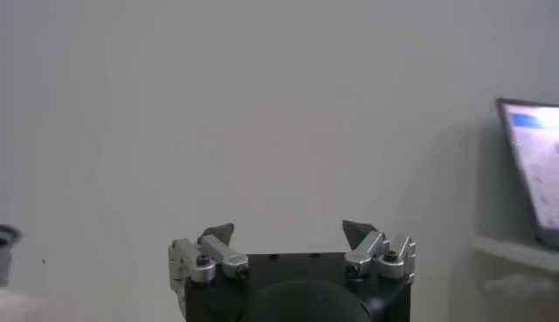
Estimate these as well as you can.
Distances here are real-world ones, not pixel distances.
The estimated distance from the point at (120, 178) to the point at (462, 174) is 60.6 cm.
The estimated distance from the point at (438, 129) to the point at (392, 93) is 10.9 cm.
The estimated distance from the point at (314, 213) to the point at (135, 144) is 32.4 cm.
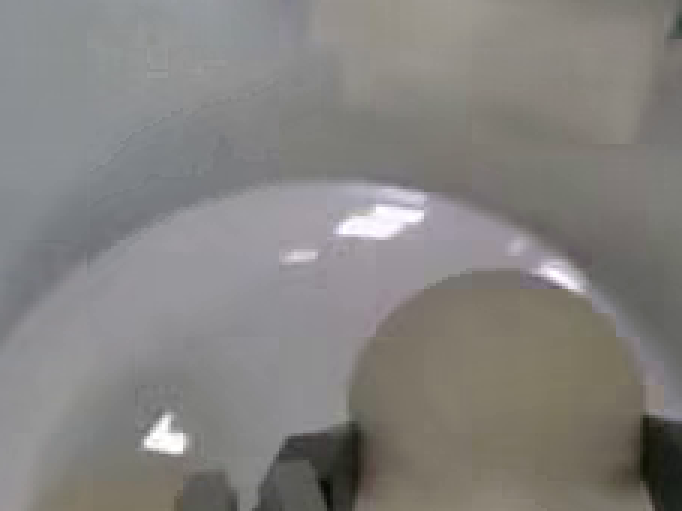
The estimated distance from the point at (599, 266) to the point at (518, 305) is 19.6 cm.
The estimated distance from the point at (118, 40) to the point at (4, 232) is 9.2 cm.
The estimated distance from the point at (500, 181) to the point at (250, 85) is 11.3 cm.
